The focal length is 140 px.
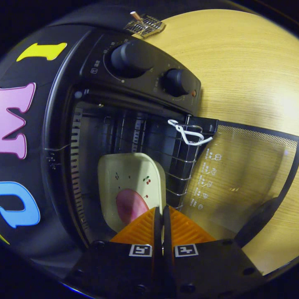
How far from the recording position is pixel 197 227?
0.089 m

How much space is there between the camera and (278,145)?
11.8cm

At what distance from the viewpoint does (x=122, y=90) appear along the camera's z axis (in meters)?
0.098

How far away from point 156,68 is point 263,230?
29.0 centimetres

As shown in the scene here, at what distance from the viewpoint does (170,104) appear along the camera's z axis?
0.458ft

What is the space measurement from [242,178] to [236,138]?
6.8 cm

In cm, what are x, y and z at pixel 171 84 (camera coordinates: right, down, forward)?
(2.1, -7.6, 12.2)

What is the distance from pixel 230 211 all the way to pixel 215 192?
0.047m

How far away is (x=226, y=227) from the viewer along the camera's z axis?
6.57 inches

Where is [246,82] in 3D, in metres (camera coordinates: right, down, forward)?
(0.139, -0.118, 0.139)

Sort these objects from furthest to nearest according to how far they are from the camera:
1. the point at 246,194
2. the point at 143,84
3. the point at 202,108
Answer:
the point at 202,108 > the point at 246,194 > the point at 143,84

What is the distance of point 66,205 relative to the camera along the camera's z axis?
85 mm

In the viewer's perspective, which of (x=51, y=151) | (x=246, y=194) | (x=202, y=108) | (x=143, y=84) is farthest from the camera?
(x=202, y=108)

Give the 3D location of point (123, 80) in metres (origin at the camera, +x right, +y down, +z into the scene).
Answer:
(-0.022, -0.063, 0.093)

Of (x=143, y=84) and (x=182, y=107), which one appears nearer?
(x=143, y=84)

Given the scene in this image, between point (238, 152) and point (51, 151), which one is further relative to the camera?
point (238, 152)

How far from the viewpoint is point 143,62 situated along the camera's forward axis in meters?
0.085

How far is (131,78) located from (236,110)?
154mm

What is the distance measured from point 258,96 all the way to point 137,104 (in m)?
0.167

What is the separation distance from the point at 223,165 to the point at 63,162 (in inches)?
7.67

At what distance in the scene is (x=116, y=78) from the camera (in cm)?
8.9

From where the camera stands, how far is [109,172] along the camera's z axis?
0.232 m

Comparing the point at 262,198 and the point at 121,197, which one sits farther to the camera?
the point at 121,197
